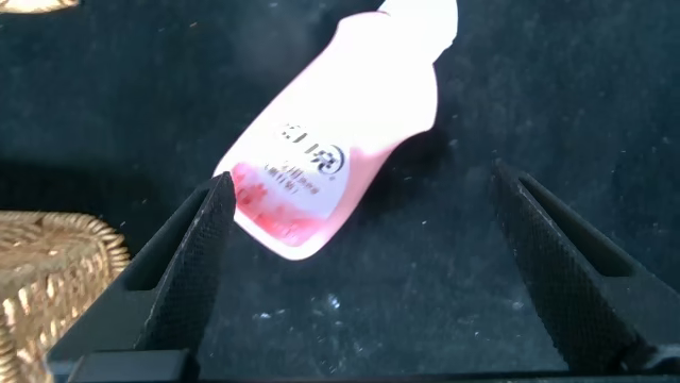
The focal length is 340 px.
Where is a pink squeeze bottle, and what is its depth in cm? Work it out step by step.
Pixel: (303, 161)
Opposite edges: (302, 73), (390, 151)
Size in the image = √((390 − 302)² + (151 − 73)²) = 118 px
Real size ≈ 4.5 cm
Distance = focal length × real size / size in the image = 340 × 4.5 / 118 = 13.0 cm
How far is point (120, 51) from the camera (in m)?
0.155
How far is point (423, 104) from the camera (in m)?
0.130
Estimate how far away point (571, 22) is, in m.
0.139
